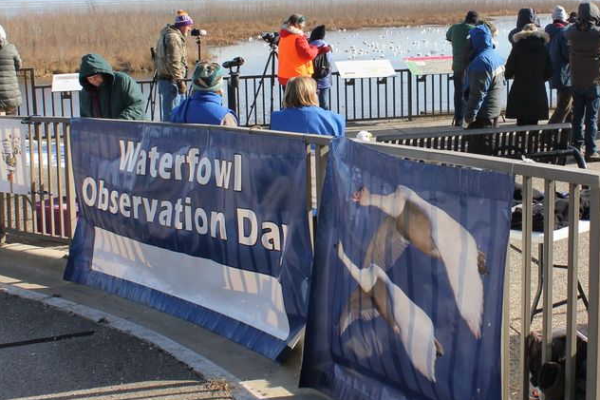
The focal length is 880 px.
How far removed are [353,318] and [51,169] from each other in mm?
3644

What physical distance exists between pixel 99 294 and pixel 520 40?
19.6 feet

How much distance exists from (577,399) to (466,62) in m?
9.10

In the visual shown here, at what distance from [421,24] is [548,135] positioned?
1980 inches

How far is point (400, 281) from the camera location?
156 inches

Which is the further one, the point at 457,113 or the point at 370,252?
the point at 457,113

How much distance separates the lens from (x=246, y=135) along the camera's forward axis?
529cm

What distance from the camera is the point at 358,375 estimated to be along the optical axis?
448cm

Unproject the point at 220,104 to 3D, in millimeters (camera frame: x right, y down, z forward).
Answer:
(-598, -724, 6756)

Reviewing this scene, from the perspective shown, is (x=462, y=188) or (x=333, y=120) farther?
(x=333, y=120)

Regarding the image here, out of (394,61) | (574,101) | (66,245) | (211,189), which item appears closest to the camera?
(211,189)

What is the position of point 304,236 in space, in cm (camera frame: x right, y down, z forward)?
(3, 20, 494)

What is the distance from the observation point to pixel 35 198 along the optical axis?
25.1 feet

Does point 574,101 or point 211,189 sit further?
point 574,101

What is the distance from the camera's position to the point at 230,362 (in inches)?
210

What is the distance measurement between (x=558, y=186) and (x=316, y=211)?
3069 mm

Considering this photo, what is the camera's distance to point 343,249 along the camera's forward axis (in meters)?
4.42

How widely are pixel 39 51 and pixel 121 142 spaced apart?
2964 cm

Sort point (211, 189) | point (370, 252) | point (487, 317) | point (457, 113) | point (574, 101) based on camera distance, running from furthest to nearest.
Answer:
point (457, 113)
point (574, 101)
point (211, 189)
point (370, 252)
point (487, 317)

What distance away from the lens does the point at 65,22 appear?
44553mm

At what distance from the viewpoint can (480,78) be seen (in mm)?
10126

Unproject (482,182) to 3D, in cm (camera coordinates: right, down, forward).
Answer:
(71, -6, 339)

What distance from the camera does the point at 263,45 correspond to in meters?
41.3
